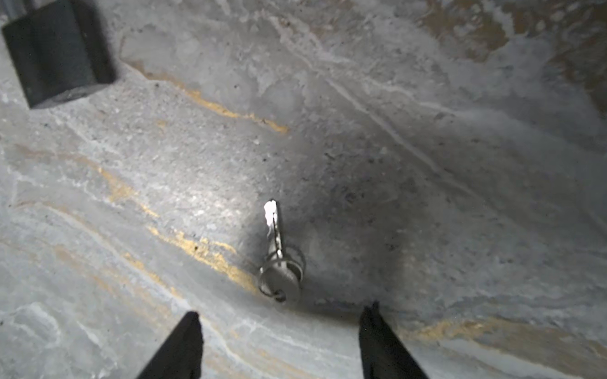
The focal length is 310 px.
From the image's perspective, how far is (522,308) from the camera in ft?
0.379

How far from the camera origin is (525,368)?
12.1 cm

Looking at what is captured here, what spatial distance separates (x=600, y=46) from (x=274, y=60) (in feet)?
0.316

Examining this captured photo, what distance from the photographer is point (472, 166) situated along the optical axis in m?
0.104

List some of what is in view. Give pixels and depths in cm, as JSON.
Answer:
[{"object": "small silver key", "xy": [279, 262], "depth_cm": 12.0}, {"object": "marble table", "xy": [475, 77], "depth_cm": 9.6}, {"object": "dark grey padlock", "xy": [55, 44], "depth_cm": 9.4}]

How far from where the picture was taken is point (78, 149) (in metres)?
0.116

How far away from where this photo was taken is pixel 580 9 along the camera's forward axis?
0.089 m

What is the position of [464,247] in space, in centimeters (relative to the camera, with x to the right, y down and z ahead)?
(5.5, 1.8, 11.2)

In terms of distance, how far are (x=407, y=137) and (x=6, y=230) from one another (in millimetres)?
173

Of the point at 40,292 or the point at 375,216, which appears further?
the point at 40,292

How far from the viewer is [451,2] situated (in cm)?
9.1

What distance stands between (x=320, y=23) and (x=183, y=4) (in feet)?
0.158

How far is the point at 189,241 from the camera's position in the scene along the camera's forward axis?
0.122 m

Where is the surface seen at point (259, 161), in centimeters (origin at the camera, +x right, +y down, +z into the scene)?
(-1.6, -1.0, 11.0)

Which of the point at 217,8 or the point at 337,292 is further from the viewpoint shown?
the point at 337,292

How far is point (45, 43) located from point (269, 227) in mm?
99

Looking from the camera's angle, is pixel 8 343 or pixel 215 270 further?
pixel 8 343

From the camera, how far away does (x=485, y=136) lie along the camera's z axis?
101 mm
